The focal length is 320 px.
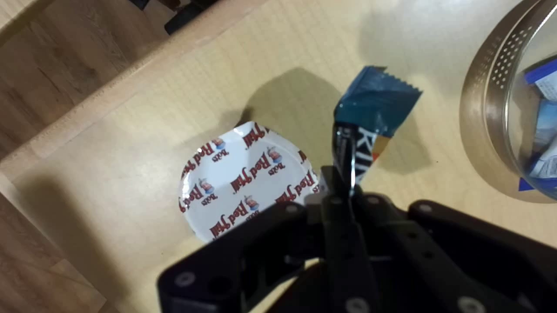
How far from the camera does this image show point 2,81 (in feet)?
3.32

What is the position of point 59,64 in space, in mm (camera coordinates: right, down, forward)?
(-693, -292, 1001)

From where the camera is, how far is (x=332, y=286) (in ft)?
0.24

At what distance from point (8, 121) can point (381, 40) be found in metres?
1.25

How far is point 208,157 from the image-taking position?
0.697 ft

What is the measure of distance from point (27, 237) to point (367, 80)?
145.4cm

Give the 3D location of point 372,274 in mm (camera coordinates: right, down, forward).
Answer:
(23, 29, 80)

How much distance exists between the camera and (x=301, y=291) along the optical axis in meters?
0.09

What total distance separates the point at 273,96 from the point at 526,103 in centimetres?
23.0

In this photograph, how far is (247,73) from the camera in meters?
0.28

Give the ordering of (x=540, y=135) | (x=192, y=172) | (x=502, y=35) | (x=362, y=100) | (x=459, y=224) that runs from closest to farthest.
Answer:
(x=459, y=224), (x=362, y=100), (x=192, y=172), (x=502, y=35), (x=540, y=135)

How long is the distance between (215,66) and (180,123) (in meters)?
0.06

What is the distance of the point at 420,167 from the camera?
0.31m

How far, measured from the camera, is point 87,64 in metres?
1.00

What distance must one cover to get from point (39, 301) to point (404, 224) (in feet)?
5.32

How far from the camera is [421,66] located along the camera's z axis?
0.28m

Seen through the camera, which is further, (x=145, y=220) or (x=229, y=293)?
(x=145, y=220)

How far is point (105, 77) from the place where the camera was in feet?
3.33

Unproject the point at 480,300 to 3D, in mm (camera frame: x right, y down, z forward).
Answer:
(44, 32, 71)

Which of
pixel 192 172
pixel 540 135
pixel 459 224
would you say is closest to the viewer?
pixel 459 224

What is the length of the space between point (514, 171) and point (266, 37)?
10.14 inches

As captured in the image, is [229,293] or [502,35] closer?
[229,293]
